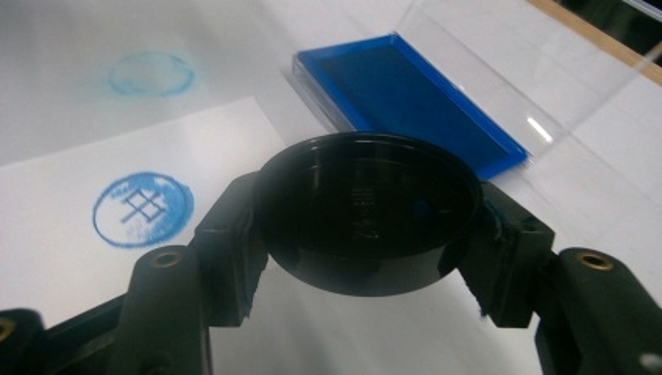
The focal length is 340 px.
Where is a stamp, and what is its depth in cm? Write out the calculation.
Pixel: (144, 207)
Edges: (94, 210), (192, 210)
Size in the image = 192 - 94 = 98 px
Real size ≈ 4.2 cm
Depth = focal length × real size / size in the image = 340 × 4.2 / 98 = 14.6 cm
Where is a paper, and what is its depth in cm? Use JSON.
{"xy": [103, 200], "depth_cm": 15.4}
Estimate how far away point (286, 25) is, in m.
0.27
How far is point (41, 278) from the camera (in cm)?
13.1
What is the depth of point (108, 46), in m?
0.22
